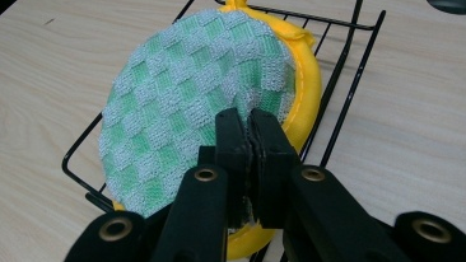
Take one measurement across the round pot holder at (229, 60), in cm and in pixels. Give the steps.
Real size: about 11.9 cm
Opposite edges: (106, 184), (307, 31)
Size in pixels = sqrt((307 - 106)^2 + (184 - 31)^2) = 253 px
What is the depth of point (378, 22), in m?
0.174
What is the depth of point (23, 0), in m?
0.426
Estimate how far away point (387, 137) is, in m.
0.192
